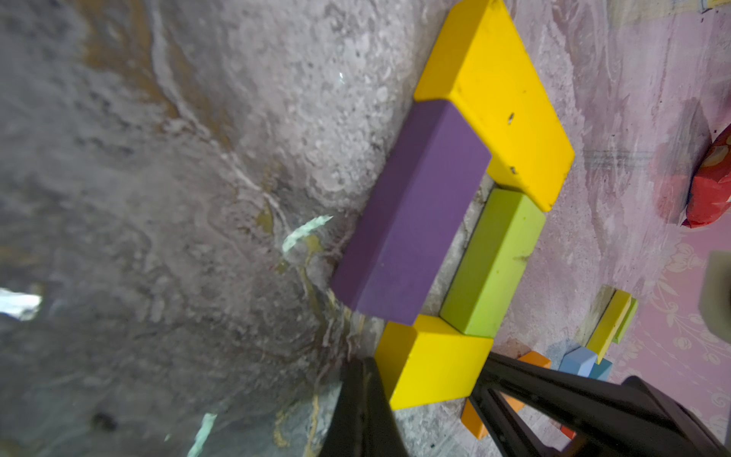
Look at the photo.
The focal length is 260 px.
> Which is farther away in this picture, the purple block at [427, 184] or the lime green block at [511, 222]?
lime green block
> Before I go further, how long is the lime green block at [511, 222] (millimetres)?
59
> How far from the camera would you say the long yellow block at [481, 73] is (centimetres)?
7.2
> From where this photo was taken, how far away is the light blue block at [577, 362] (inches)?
10.4
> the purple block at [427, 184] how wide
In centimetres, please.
3.1
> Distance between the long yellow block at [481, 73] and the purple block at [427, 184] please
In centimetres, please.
3.3
